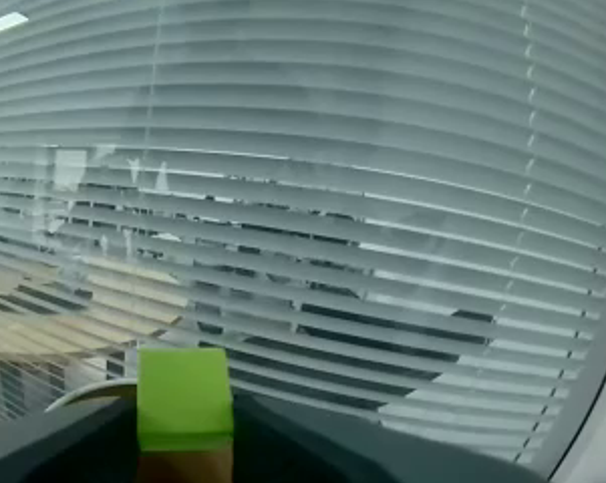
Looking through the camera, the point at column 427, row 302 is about 31.2 centimeters away.
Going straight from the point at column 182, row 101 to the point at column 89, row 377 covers 38.0 centimeters.
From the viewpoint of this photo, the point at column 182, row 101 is 28.1 centimeters away.
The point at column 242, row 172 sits 29.4 centimeters from the camera.
